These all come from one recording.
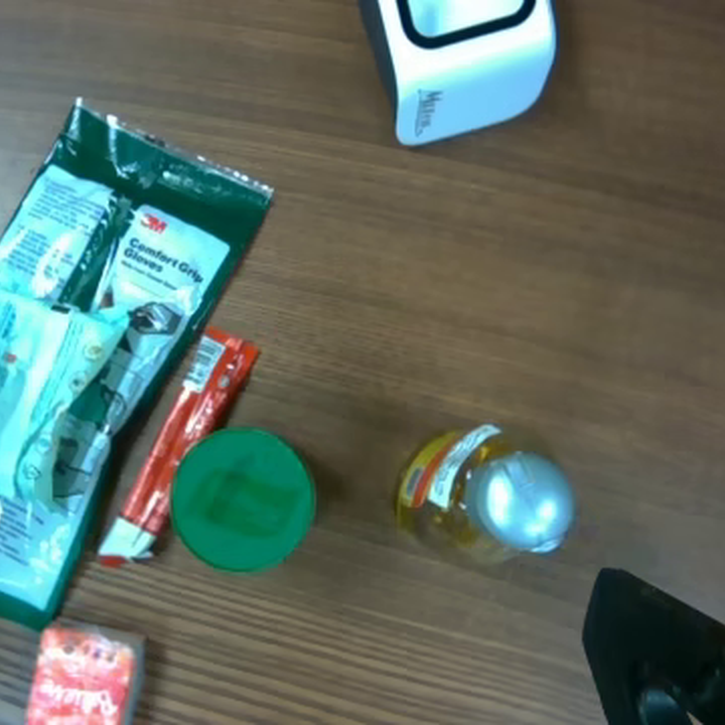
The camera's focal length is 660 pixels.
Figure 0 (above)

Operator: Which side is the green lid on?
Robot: Left.
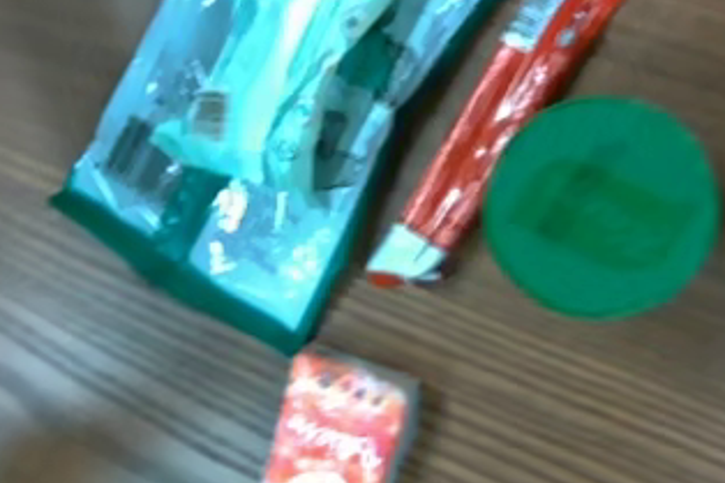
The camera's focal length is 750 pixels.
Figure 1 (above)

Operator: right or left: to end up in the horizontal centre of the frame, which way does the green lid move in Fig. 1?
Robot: Left.
